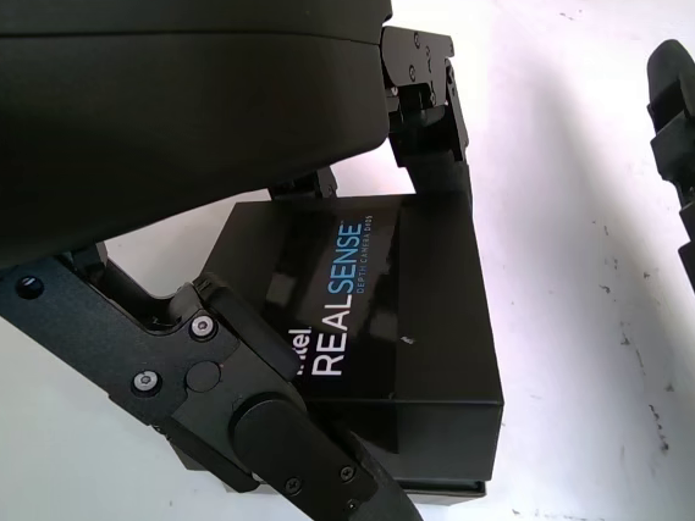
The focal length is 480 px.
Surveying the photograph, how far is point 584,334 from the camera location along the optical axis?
0.241 m

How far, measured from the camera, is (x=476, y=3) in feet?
1.094

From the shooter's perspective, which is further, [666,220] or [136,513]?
[666,220]

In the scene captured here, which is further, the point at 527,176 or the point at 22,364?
the point at 527,176

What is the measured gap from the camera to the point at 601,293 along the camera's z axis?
0.832 ft

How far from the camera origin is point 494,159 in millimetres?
284

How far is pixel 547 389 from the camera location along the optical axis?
0.225m

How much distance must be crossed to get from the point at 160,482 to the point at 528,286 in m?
0.193

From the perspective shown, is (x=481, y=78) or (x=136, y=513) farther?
(x=481, y=78)

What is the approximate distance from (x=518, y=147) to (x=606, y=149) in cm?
6.1

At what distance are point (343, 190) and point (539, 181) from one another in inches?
4.68

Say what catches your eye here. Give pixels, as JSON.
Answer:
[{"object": "black rectangular box", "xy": [387, 317]}]

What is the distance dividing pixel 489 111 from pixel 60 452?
0.932 feet

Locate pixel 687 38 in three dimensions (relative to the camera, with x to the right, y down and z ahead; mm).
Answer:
(256, -167, 353)

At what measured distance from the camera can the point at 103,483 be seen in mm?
184

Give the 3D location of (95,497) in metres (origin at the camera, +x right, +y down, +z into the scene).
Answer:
(-0.095, 0.089, 0.181)

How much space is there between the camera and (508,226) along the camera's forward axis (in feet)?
0.874

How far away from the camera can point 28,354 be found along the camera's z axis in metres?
0.199
